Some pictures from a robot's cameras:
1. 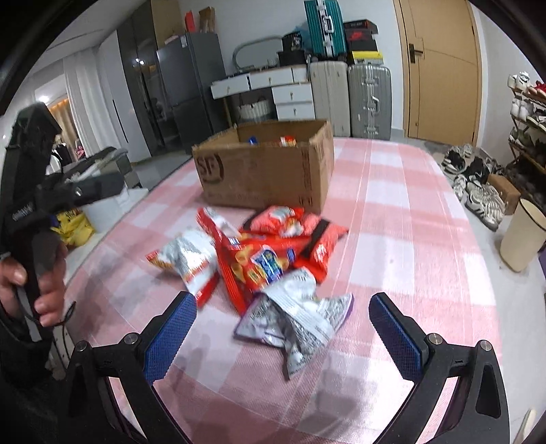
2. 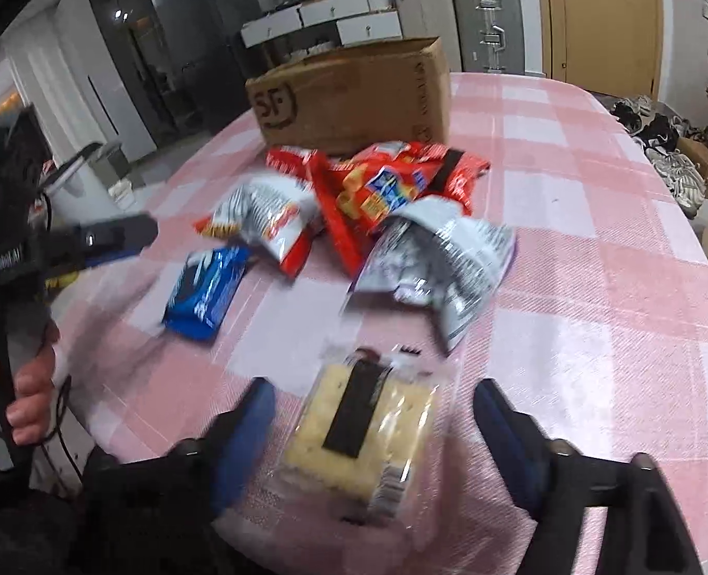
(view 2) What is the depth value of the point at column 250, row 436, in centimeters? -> It's roughly 9.0 cm from the lens.
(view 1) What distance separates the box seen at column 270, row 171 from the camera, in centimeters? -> Roughly 27.4 cm from the viewpoint.
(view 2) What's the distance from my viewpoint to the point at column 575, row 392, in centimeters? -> I'd estimate 12.7 cm.
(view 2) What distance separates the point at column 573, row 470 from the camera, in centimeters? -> The camera is 5.6 cm from the point at column 573, row 470.
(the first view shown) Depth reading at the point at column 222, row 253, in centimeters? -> About 18.8 cm.
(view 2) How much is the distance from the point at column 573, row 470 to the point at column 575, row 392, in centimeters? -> They're about 9.2 cm apart.
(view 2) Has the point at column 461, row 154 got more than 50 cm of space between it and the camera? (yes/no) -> no
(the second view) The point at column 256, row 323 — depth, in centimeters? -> Somewhere near 20.8 cm.
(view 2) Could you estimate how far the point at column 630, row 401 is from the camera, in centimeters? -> Estimated at 11.2 cm.
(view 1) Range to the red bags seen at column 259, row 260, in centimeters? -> About 19.1 cm.
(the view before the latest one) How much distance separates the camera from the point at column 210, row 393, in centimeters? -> Looks like 14.2 cm.
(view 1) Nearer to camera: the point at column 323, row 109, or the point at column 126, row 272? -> The point at column 126, row 272 is the nearer one.
